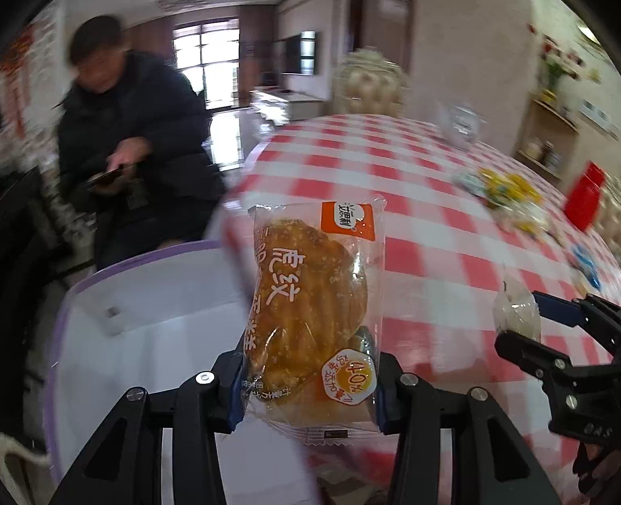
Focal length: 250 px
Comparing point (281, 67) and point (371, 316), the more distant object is point (281, 67).
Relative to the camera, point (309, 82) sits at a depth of 2.81 metres.
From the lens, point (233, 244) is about 0.27 metres away.
